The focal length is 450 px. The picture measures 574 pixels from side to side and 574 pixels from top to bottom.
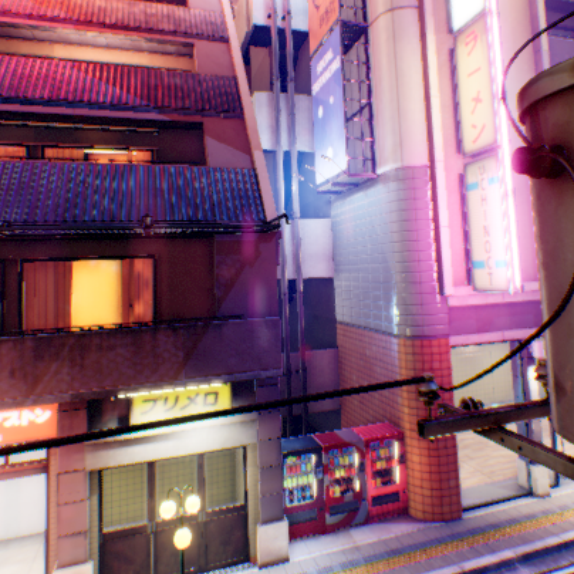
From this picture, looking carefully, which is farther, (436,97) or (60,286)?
(436,97)

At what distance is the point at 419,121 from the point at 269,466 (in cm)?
936

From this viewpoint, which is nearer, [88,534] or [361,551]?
[88,534]

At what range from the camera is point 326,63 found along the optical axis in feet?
44.4

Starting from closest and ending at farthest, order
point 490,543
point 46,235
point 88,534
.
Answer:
point 46,235 < point 88,534 < point 490,543

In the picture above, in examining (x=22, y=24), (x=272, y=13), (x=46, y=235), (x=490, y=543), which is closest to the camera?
(x=46, y=235)

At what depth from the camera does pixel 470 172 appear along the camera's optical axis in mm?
11380

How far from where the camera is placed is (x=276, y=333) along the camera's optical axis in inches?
388

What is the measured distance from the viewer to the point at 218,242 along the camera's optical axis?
959cm

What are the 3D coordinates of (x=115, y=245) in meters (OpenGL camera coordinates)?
(-3.77, 0.98, -10.18)

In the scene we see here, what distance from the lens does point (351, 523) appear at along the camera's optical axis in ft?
39.5

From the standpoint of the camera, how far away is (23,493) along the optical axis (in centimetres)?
1268

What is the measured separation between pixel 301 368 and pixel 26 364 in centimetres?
893

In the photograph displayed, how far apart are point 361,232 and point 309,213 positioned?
511 cm

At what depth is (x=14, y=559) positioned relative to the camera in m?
11.8

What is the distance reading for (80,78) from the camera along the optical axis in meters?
11.1

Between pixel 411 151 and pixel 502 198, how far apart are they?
106 inches

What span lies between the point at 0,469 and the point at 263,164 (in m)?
8.43

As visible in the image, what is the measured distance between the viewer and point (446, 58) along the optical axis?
11.9 metres

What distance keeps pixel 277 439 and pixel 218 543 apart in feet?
8.04

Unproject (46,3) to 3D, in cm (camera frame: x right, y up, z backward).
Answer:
(-701, 827, -1255)

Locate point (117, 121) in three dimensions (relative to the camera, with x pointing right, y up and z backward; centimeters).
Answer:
(-419, 413, -1099)

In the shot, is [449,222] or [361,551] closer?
[361,551]
